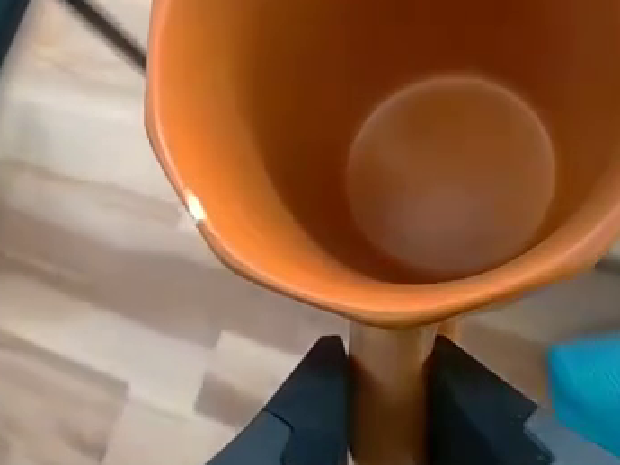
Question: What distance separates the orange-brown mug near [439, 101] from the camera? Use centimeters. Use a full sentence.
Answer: The z-distance from the camera to the orange-brown mug near [439, 101] is 13.7 centimeters.

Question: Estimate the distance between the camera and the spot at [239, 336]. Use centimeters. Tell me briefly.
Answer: The depth of the spot at [239, 336] is 31.0 centimeters.

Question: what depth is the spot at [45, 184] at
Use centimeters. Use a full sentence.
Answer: The camera sees the spot at [45, 184] at a depth of 38.0 centimeters.

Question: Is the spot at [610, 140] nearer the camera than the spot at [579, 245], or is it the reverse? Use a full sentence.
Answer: Between the spot at [610, 140] and the spot at [579, 245], the one closer to the camera is the spot at [579, 245].

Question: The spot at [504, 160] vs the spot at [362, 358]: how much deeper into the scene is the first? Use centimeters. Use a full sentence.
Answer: With the spot at [362, 358] set to zero depth, the spot at [504, 160] sits at 3.7 centimeters.

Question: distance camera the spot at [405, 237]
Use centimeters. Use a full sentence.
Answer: From the viewpoint of this photo, the spot at [405, 237] is 13.4 centimeters away.

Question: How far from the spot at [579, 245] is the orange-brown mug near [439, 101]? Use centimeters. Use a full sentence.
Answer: The orange-brown mug near [439, 101] and the spot at [579, 245] are 7.6 centimeters apart.

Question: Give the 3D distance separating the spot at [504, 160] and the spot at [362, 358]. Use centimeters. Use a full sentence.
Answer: The spot at [362, 358] lies at a distance from the spot at [504, 160] of about 6.3 centimeters.

